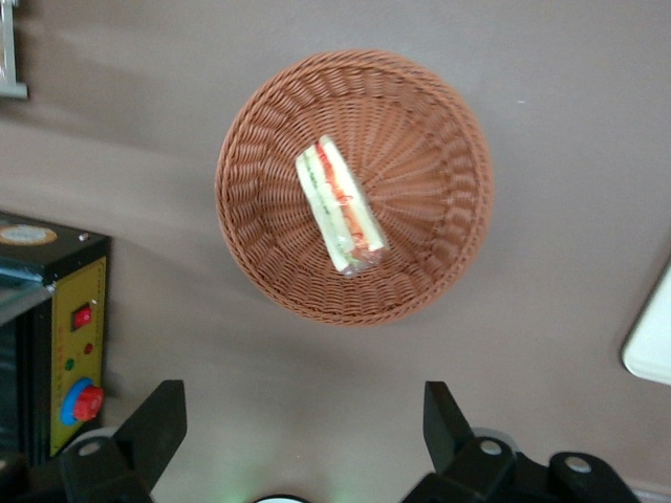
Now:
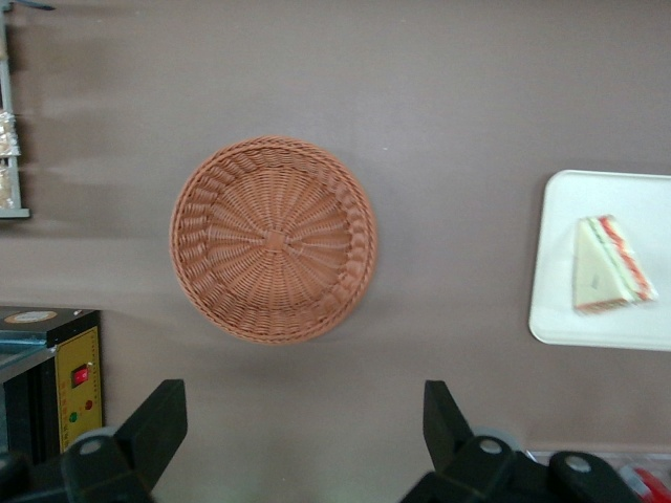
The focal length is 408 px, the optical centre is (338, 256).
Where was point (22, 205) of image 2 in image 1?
[17, 79]
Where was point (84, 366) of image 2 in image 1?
[86, 305]
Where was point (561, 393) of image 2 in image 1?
[630, 428]
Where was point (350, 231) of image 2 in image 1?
[449, 201]
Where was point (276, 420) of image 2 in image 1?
[303, 398]
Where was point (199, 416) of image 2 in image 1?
[215, 378]
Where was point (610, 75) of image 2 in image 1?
out of view
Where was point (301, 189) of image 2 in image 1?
[400, 134]
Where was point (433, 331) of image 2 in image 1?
[510, 337]
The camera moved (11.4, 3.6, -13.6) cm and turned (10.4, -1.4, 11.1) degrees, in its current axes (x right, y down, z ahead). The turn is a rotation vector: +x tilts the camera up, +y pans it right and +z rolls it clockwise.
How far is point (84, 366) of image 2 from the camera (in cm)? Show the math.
Match in image 1: (86, 305)
Lens distortion: small
Corrected for the turn = (86, 305) rotated by (-10.4, 1.4, -11.1) degrees = (109, 430)
Parallax in y = 430 − 366 = 64 px
Pixels from centre = 430 − 256 = 174 px
Depth = (focal length × move down − pixels from centre × move ahead) ÷ parallax = (408 × 3.6 − 174 × (-13.6)) ÷ 64 = (1468.8 − (-2366.4)) ÷ 64 = 3835.2 ÷ 64 = 59.9 cm
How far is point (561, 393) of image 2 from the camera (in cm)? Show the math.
Match in image 1: (630, 428)
Lens distortion: small
Corrected for the turn = (630, 428) rotated by (-10.4, 1.4, -11.1) degrees = (711, 457)
Parallax in x = 711 − 561 = 150 px
Pixels from centre = 711 − 338 = 373 px
Depth = (focal length × move right − pixels from centre × move ahead) ÷ parallax = (408 × 11.4 − 373 × (-13.6)) ÷ 150 = (4651.2 − (-5072.8)) ÷ 150 = 9724 ÷ 150 = 64.8 cm
